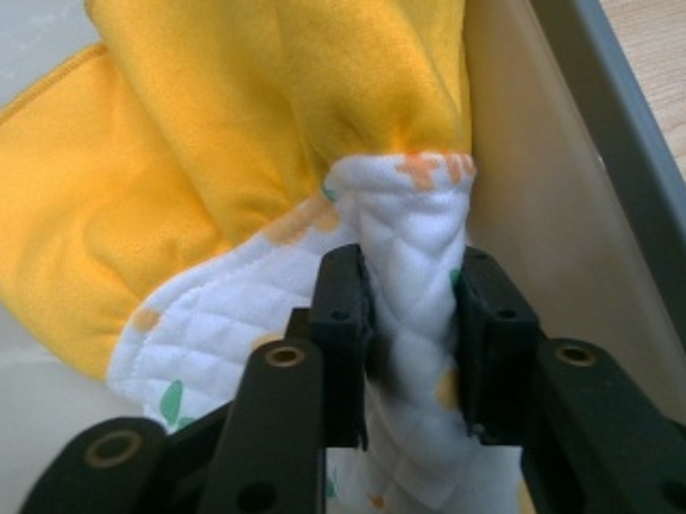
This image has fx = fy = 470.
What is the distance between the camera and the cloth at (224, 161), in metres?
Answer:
Around 0.105m
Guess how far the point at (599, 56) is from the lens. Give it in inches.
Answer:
Around 3.3in
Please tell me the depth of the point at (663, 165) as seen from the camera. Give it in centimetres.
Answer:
Around 7.9cm
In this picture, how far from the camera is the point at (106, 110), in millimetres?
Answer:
Around 139mm
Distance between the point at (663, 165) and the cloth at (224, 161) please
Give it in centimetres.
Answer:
Around 8.7cm
